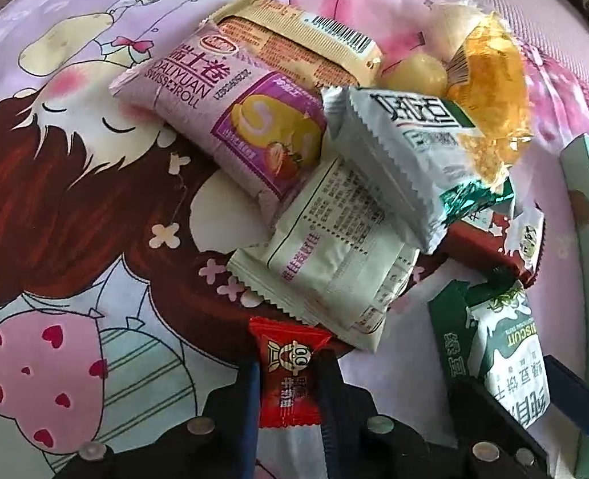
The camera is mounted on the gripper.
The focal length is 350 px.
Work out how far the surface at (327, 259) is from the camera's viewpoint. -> ~0.123m
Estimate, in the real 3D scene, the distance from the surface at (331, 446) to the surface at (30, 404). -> ~0.116m
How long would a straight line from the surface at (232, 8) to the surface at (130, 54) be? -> ~0.062m
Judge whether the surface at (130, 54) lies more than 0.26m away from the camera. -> no
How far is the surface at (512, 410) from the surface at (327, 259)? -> ~0.098m
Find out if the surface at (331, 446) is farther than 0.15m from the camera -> no
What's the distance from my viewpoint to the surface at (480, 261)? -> ~0.141m
